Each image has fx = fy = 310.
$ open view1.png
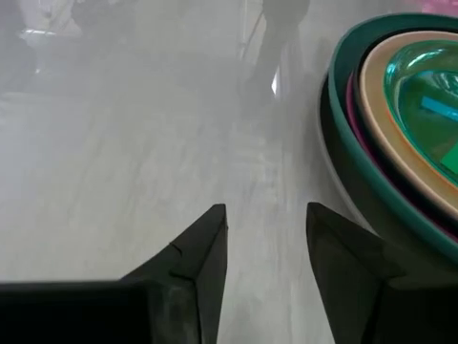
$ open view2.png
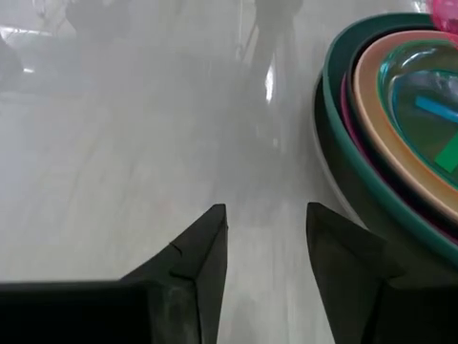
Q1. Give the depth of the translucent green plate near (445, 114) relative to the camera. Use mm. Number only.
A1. 220

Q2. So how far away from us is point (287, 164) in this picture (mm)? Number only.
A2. 217

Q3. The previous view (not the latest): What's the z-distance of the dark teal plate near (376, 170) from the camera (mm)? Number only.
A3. 170

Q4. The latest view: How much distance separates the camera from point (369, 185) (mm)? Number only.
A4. 171

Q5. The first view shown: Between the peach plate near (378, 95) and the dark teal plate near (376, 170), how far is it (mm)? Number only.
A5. 55

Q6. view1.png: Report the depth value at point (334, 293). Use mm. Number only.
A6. 82

